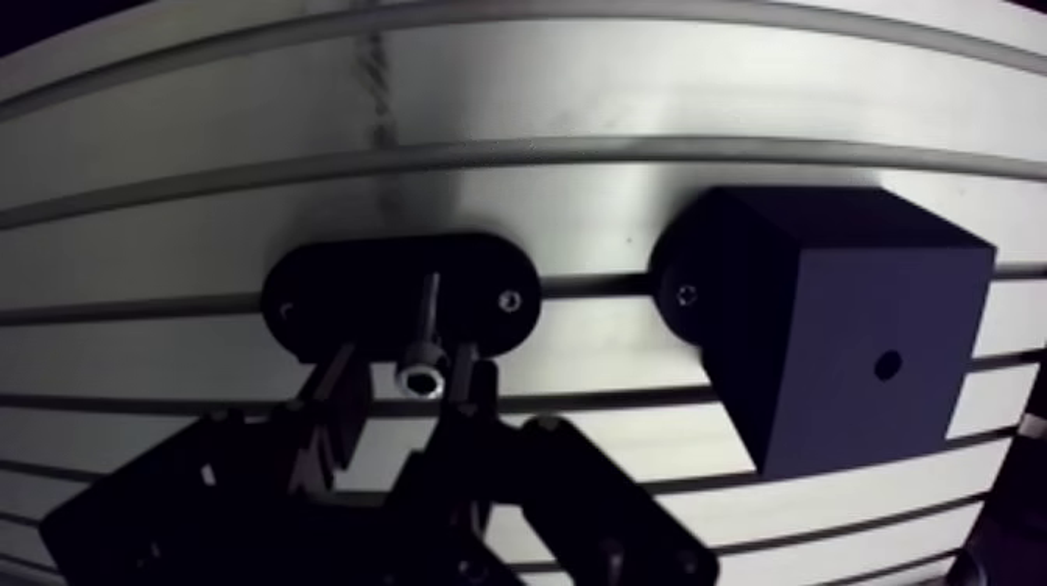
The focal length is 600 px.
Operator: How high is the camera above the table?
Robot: The camera is at 0.202 m.
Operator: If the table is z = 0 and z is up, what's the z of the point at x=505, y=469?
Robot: It's 0.100 m up.
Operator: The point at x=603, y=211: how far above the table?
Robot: It's 0.000 m up.
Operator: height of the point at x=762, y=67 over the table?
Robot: Its height is 0.000 m.
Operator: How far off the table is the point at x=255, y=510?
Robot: Its height is 0.131 m.
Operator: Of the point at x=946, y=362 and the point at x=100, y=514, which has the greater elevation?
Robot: The point at x=100, y=514 is higher.
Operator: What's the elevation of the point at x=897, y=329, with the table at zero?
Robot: It's 0.070 m up.
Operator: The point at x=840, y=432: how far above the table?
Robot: It's 0.071 m up.
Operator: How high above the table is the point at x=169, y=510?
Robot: Its height is 0.124 m.
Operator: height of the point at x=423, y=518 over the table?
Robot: Its height is 0.130 m.
